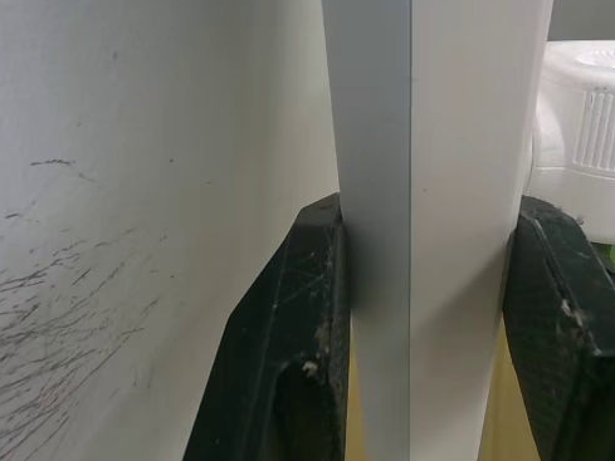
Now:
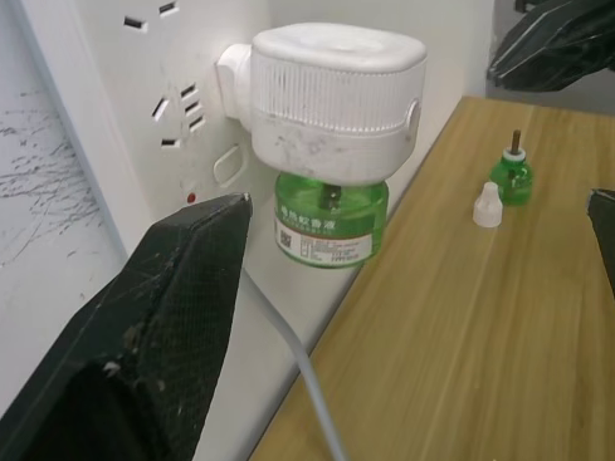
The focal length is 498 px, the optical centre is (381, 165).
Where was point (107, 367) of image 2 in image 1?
on the gripper
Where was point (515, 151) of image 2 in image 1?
hidden
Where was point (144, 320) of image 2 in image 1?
on the gripper
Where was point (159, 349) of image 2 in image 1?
on the gripper
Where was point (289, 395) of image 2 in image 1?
out of view
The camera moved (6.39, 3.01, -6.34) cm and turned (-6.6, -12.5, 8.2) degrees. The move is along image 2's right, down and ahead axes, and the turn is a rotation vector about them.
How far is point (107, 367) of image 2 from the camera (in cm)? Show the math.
Same point in image 1: it moves with the camera, so can't triangulate
Estimated depth ≈ 5.7 cm
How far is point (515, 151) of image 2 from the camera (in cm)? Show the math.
Same point in image 1: hidden, so can't triangulate
Estimated depth ≈ 48.0 cm
